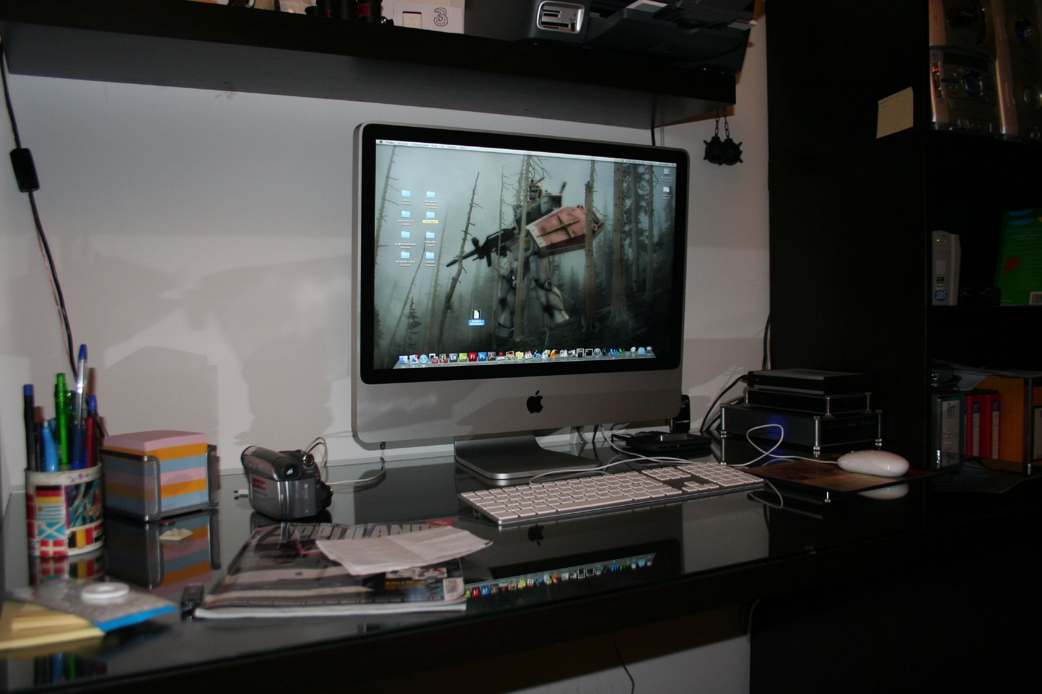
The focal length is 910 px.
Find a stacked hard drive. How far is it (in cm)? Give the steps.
Position in the image: (806, 410)
Edges: (724, 408), (880, 412)
Size in pixels = sqrt((880 - 724)**2 + (412 - 408)**2) = 156 px
Physical size ~ 27.6 cm
Depth = focal length * physical size / size in pixels = 910 * 27.6 / 156 = 161.0 cm
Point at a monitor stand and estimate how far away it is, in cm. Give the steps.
Position in the image: (514, 457)
Edges: (456, 452), (599, 464)
Size in pixels = sqrt((599 - 456)**2 + (464 - 452)**2) = 144 px
Physical size ~ 23.2 cm
Depth = focal length * physical size / size in pixels = 910 * 23.2 / 144 = 146.6 cm
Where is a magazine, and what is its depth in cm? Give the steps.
Position in the image: (326, 582)
Edges: (222, 577), (462, 579)
Size in pixels = sqrt((462 - 222)**2 + (579 - 577)**2) = 240 px
Physical size ~ 24.6 cm
Depth = focal length * physical size / size in pixels = 910 * 24.6 / 240 = 93.3 cm
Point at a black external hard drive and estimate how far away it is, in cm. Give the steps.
Position in the image: (811, 381)
Edges: (746, 378), (870, 384)
Size in pixels = sqrt((870 - 746)**2 + (384 - 378)**2) = 124 px
Physical size ~ 22.0 cm
Depth = focal length * physical size / size in pixels = 910 * 22.0 / 124 = 161.5 cm
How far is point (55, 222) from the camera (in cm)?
133.9
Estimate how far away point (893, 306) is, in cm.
163.1
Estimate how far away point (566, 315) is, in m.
1.438
